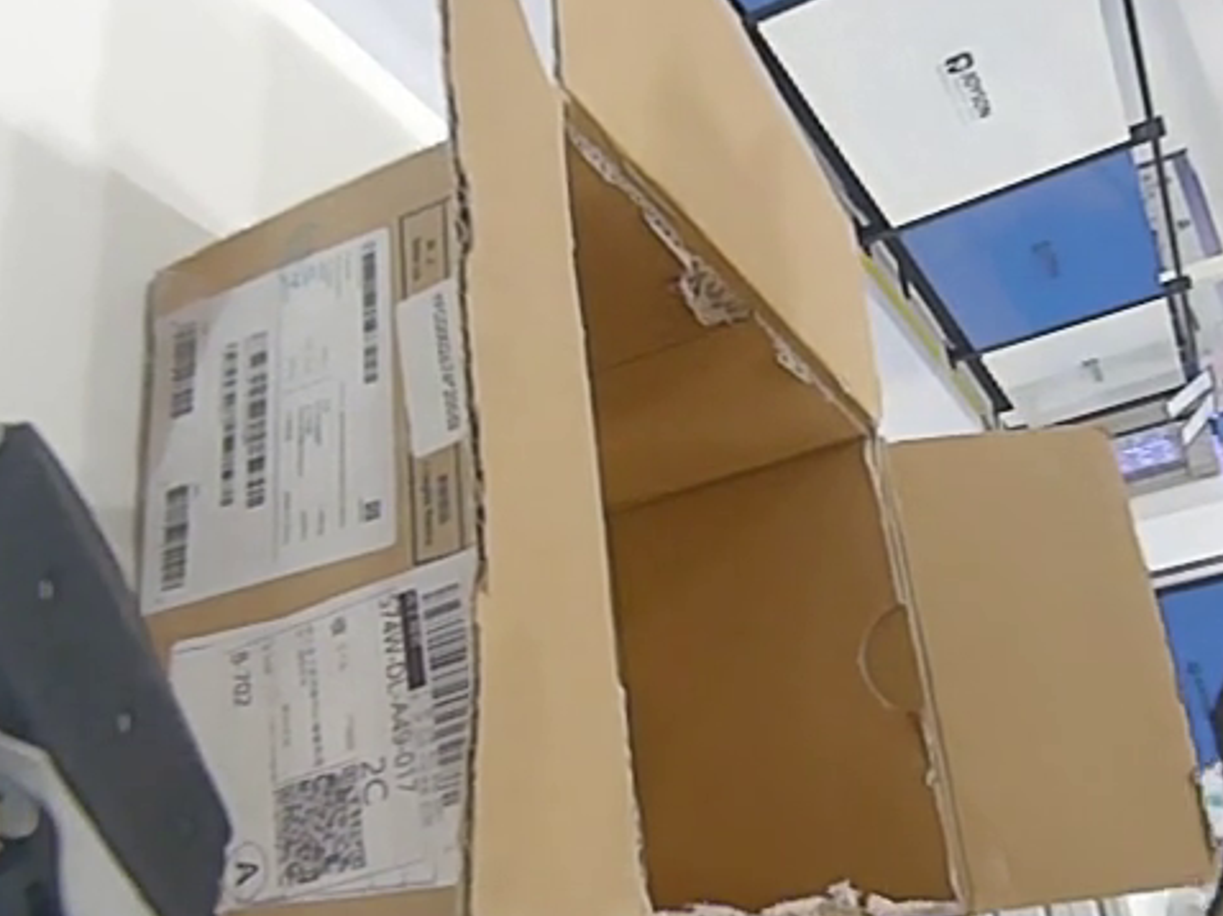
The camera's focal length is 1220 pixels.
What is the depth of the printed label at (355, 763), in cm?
32.5
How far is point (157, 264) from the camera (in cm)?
41.5
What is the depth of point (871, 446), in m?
0.619
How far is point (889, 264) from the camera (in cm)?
445.3
